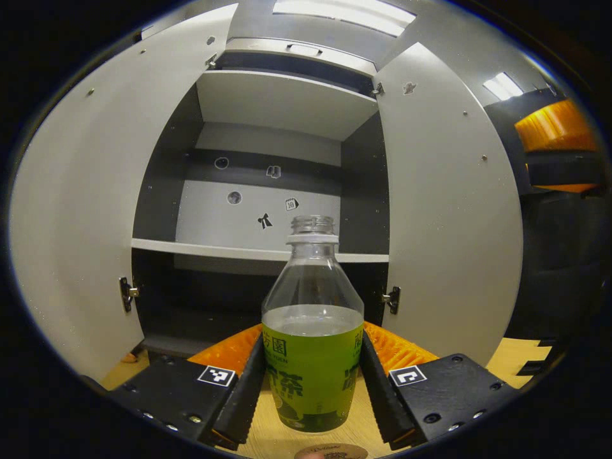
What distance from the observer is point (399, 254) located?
33.6cm

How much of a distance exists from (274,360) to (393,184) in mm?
383

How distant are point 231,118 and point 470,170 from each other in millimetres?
612

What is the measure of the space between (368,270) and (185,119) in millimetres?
584

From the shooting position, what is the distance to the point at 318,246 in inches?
4.35

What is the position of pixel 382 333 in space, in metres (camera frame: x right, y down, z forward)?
(0.049, 0.077, 0.112)

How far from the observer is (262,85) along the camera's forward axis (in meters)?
0.367

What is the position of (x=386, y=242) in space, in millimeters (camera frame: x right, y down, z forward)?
(158, 29, 384)

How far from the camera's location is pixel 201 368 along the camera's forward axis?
0.214 ft

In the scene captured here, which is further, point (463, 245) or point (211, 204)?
point (211, 204)

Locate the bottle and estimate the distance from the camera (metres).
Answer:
(312, 343), 0.083 metres

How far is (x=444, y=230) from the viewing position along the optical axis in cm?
24.9

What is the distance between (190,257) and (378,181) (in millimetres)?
507

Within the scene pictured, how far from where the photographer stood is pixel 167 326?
305 mm

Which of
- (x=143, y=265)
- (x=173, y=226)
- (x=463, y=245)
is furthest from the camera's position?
(x=173, y=226)

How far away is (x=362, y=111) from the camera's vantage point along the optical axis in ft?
1.509

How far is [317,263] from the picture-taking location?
4.22 inches

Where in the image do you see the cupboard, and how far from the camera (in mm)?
[282,101], 440 mm

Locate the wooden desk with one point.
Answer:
[262, 440]

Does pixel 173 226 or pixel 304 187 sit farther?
pixel 304 187
